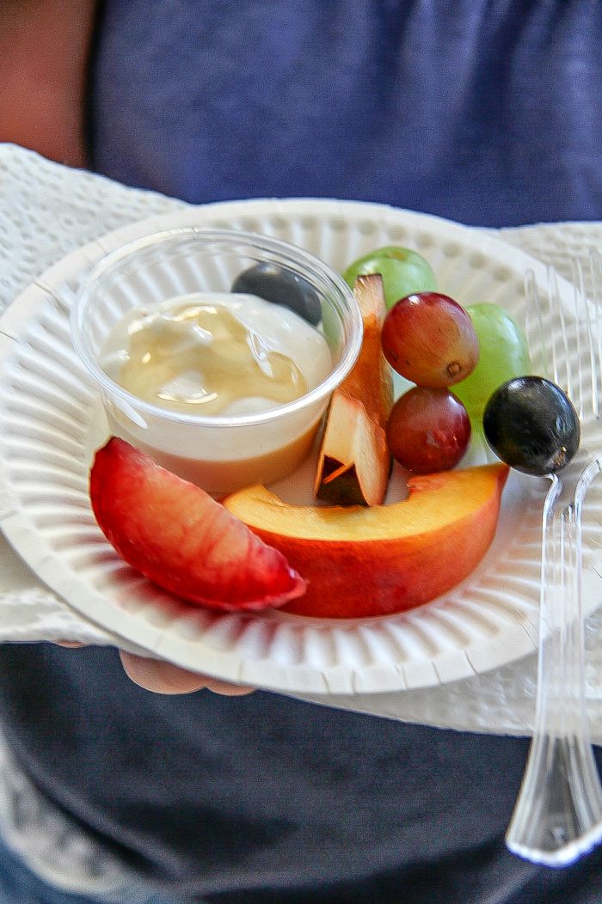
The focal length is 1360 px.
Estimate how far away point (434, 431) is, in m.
0.329
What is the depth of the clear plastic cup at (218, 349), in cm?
33.7
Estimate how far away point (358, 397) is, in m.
0.329
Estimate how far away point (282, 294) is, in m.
0.356
